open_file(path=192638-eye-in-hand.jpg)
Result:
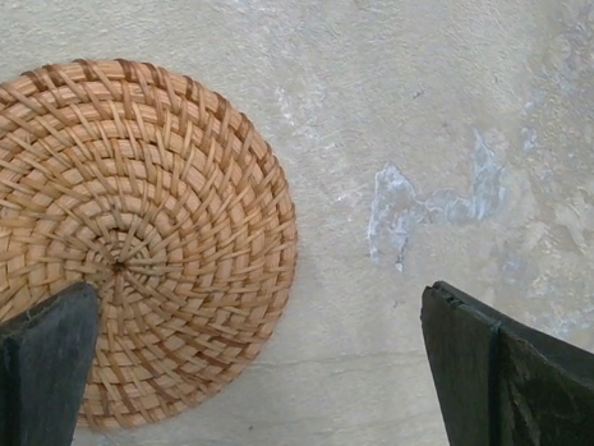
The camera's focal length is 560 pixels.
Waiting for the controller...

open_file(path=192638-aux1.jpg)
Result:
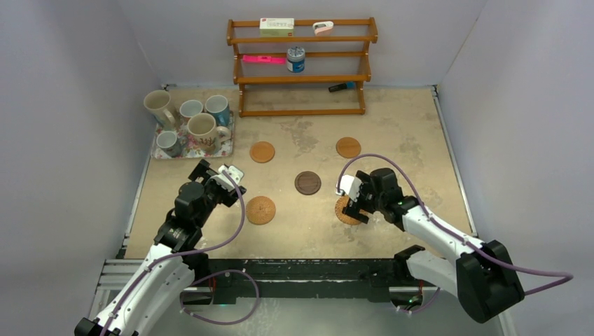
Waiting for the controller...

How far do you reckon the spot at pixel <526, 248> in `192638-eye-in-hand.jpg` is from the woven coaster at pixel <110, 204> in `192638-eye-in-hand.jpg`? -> approximately 15.5 centimeters
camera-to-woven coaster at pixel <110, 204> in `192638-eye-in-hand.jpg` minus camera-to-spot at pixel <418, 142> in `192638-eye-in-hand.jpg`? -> approximately -3.9 centimeters
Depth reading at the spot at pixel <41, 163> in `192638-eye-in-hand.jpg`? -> approximately 14.0 centimeters
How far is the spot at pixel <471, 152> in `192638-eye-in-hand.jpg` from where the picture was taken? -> approximately 19.8 centimeters
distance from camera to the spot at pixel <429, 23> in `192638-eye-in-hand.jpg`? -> approximately 18.1 centimeters
